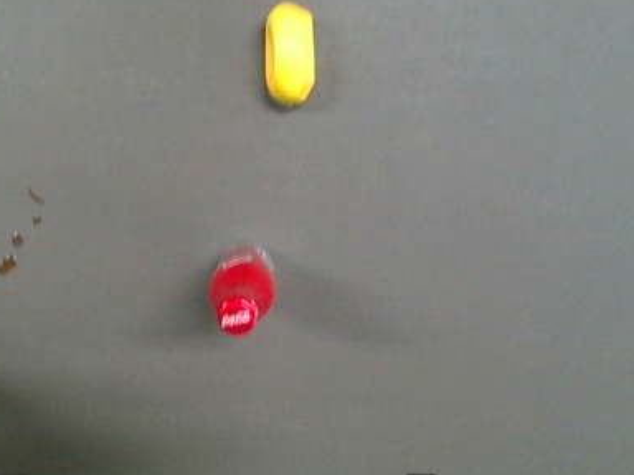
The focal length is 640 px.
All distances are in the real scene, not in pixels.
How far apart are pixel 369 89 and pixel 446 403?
316 millimetres

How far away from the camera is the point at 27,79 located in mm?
565

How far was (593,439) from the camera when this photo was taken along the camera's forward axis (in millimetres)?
665

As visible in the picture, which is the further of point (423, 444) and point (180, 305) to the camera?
point (423, 444)

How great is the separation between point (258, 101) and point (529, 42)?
251 millimetres

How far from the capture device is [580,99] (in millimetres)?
618

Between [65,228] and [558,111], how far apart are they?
0.474 meters

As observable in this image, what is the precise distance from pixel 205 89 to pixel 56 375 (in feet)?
1.031

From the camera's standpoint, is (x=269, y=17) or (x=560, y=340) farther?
(x=560, y=340)

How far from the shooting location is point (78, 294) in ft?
1.953

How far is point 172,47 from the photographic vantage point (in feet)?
1.886

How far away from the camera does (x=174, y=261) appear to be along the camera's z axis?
0.600 metres

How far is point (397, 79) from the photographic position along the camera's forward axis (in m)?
0.599

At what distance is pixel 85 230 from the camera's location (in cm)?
58.8

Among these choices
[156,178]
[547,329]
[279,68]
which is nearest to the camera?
[279,68]

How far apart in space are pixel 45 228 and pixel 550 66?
493mm

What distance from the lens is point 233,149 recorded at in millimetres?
592

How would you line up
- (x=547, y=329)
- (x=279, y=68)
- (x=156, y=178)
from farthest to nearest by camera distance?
(x=547, y=329)
(x=156, y=178)
(x=279, y=68)

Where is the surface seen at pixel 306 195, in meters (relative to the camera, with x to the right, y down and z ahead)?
(-0.012, -0.039, 0.604)

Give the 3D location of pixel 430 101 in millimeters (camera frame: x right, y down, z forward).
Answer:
(102, -124, 604)

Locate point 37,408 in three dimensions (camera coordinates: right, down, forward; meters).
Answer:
(-0.281, 0.172, 0.606)

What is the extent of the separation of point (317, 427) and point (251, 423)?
67 mm
